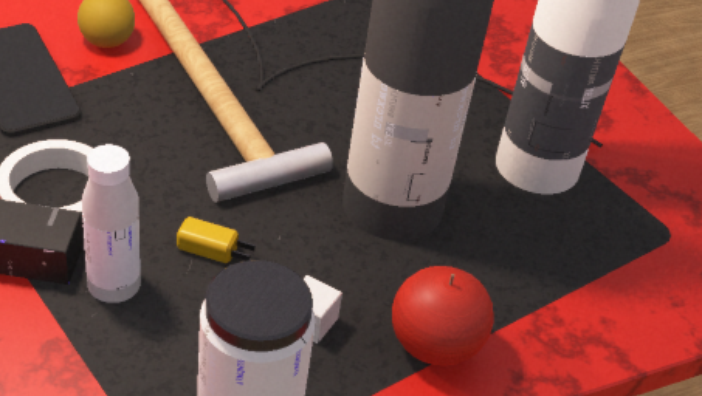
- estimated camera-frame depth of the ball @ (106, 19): 110 centimetres
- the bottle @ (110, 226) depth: 84 centimetres
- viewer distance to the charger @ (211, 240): 93 centimetres
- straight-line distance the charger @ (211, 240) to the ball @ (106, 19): 29 centimetres
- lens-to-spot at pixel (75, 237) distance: 90 centimetres
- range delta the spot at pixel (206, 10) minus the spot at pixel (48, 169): 20 centimetres
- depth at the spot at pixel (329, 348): 89 centimetres
